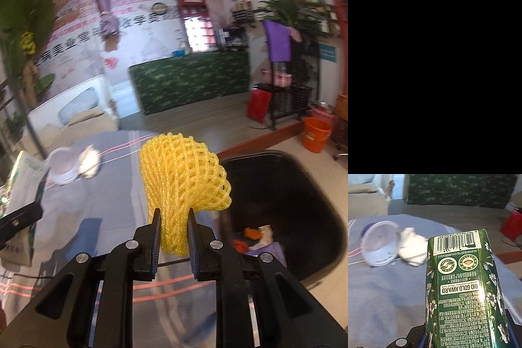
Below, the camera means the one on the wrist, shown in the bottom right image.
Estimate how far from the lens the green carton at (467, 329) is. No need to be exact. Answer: Roughly 8 cm from the viewpoint.
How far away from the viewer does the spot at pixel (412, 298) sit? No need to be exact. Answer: 25 cm from the camera.
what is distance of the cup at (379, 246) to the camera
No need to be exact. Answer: The depth is 29 cm.
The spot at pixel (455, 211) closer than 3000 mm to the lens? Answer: Yes
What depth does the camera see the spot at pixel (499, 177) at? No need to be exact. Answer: About 221 cm.
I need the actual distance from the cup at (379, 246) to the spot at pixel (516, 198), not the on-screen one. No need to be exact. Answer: Best guess: 292 cm.
